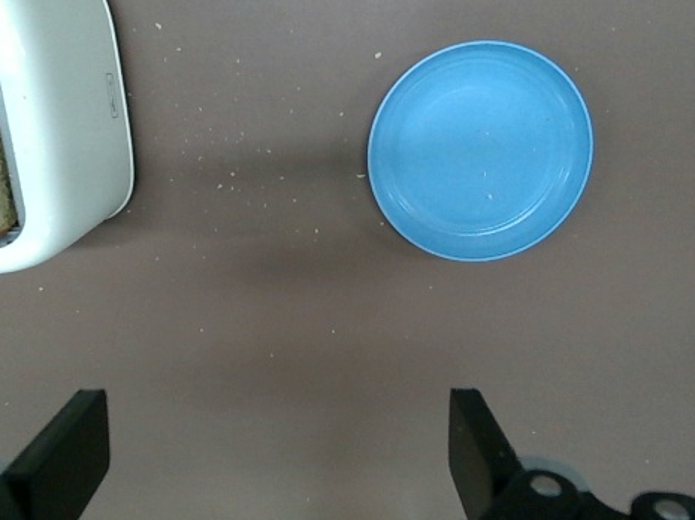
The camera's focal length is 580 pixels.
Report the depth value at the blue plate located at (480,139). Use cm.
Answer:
Approximately 52.8 centimeters
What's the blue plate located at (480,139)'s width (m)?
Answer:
Approximately 0.199 meters
